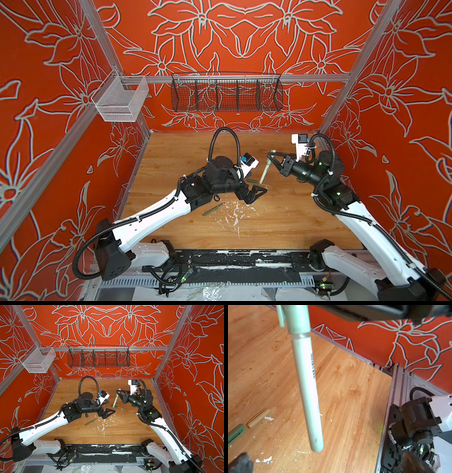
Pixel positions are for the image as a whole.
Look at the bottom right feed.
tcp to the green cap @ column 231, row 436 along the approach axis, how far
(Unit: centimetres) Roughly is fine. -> 18 centimetres
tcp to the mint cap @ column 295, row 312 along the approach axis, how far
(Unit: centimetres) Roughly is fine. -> 3 centimetres
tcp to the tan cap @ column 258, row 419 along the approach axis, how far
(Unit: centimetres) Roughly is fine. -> 22 centimetres
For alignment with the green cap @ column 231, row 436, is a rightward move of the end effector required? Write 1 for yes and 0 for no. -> 0
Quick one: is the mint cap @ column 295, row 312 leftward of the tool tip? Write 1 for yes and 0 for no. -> 1
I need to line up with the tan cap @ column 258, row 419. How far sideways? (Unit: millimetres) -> Left 158 millimetres
